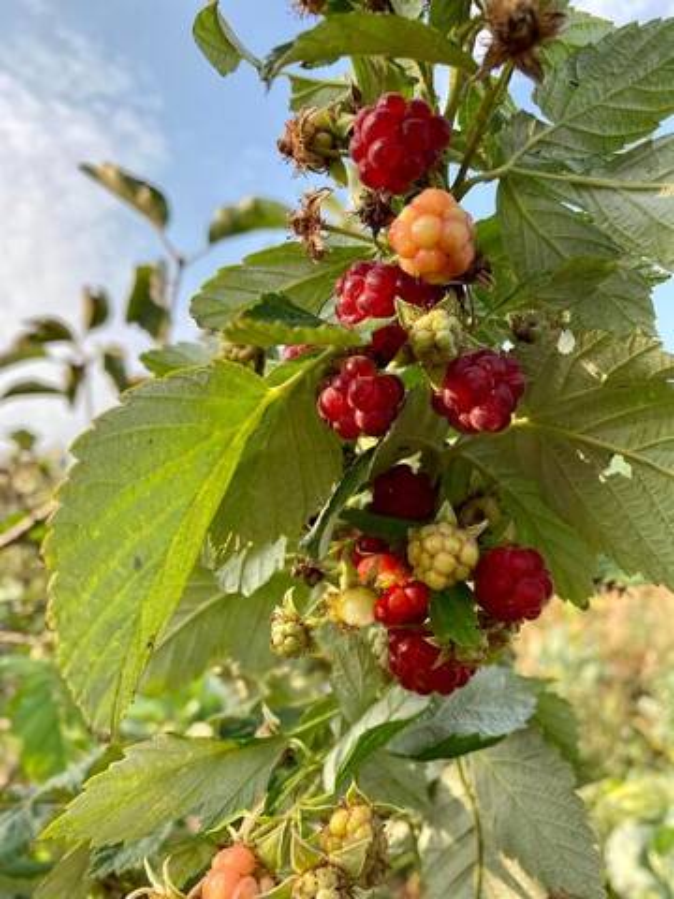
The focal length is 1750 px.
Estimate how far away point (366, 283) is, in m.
0.347
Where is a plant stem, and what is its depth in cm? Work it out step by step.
Location: (482, 126)
Edges: (454, 193), (508, 62)
Span in pixels = √((508 − 454)² + (193 − 62)²) = 142 px
Real span ≈ 2.9 cm
Depth = focal length × real span / span in pixels = 1750 × 2.9 / 142 = 35.7 cm
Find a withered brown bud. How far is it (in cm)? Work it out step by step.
Location: (311, 223)
Edges: (311, 191), (311, 257)
Span in pixels = 257 − 191 = 66 px
Real span ≈ 1.4 cm
Depth = focal length × real span / span in pixels = 1750 × 1.4 / 66 = 37.1 cm
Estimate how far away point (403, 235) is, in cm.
34.0
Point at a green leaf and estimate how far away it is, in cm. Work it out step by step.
Location: (152, 515)
Edges: (66, 677), (238, 366)
Span in pixels = √((238 − 66)² + (677 − 366)²) = 355 px
Real span ≈ 7.0 cm
Depth = focal length × real span / span in pixels = 1750 × 7.0 / 355 = 34.5 cm
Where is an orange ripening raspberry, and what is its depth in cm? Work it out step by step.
Location: (433, 238)
Edges: (424, 191), (442, 283)
Span in pixels = √((442 − 424)² + (283 − 191)²) = 94 px
Real span ≈ 1.8 cm
Depth = focal length × real span / span in pixels = 1750 × 1.8 / 94 = 33.5 cm
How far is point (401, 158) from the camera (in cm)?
34.4
